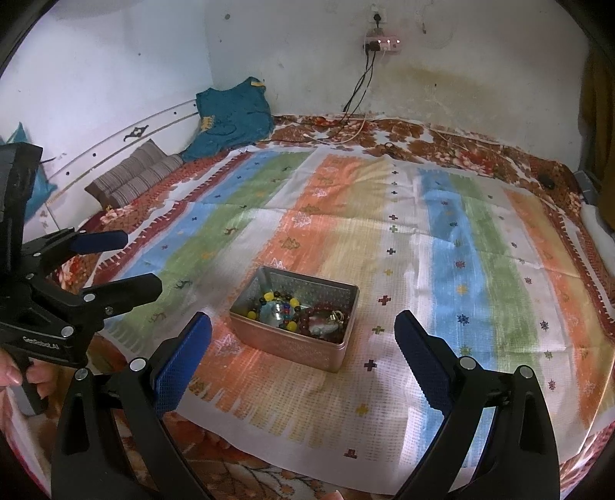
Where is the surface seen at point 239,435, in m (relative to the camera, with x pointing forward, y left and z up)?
(0.183, 0.070, -0.190)

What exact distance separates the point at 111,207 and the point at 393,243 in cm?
88.1

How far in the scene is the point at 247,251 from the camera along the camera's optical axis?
436 mm

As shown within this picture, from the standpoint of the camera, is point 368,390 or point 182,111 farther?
point 182,111

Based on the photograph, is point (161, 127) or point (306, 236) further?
point (161, 127)

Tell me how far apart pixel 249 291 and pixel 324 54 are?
1126 mm

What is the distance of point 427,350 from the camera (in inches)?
3.11

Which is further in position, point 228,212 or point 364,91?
point 364,91

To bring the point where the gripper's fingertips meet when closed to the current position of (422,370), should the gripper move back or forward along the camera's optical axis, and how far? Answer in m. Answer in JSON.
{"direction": "back", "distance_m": 0.050}

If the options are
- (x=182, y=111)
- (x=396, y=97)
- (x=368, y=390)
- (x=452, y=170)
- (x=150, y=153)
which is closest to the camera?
(x=368, y=390)

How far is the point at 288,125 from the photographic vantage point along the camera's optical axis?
101.6 centimetres

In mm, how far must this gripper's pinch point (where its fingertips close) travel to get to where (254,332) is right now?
162

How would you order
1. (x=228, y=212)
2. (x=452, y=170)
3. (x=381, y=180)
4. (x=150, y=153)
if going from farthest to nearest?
(x=150, y=153)
(x=452, y=170)
(x=381, y=180)
(x=228, y=212)

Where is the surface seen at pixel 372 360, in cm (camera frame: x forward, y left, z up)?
(25.9, -7.9, -13.3)

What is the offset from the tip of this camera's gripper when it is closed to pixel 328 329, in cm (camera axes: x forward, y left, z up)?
(17.5, -2.8, -6.7)

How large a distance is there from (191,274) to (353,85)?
1.053 meters

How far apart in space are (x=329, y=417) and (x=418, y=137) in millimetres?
1008

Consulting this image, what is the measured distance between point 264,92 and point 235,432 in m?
1.387

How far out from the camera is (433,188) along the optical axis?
586 millimetres

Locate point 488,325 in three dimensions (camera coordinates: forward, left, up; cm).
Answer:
(28.1, -28.9, -11.8)

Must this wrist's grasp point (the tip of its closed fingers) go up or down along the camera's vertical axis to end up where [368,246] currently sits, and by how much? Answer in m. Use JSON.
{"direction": "up", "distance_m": 0.046}

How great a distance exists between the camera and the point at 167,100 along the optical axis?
2.815 ft

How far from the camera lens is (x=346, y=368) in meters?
0.263

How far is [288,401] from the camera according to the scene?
23.1cm

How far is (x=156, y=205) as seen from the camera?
24.47 inches

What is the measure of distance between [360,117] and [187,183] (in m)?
0.818

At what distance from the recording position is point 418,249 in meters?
0.407
